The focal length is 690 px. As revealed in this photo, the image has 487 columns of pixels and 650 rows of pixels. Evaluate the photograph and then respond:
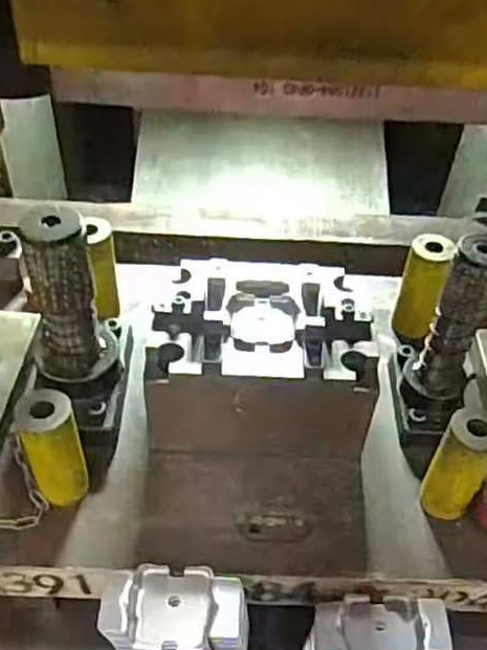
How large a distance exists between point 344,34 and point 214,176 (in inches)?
38.31

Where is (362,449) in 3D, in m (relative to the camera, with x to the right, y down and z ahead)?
(0.102, 0.109, 0.578)

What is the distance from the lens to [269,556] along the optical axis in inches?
20.15

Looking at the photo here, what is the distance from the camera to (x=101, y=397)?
0.596 meters

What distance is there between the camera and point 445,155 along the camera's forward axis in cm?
127.9

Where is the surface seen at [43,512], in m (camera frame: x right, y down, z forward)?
(-0.158, 0.150, 0.528)

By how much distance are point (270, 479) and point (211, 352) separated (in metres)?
0.122

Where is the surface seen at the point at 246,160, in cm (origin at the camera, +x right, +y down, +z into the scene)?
(0.6, -28.1, 130.1)

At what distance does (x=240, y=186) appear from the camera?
4.181 ft

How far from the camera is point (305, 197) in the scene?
127.2cm

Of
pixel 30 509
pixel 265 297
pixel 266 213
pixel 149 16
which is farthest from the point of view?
pixel 266 213

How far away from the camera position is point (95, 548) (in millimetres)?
503

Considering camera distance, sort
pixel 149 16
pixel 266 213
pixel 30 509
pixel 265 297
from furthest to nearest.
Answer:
pixel 266 213, pixel 265 297, pixel 30 509, pixel 149 16

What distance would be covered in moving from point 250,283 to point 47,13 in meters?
0.311

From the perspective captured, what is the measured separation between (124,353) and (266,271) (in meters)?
0.154

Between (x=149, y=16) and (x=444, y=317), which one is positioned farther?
(x=444, y=317)

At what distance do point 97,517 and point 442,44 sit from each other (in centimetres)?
39.3

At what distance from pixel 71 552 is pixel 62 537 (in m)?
0.018

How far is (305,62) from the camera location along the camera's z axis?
0.332 m

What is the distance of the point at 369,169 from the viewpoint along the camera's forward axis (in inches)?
50.92

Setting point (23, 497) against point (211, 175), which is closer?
point (23, 497)

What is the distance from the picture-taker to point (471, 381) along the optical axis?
2.173 ft

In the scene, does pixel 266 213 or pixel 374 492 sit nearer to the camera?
pixel 374 492
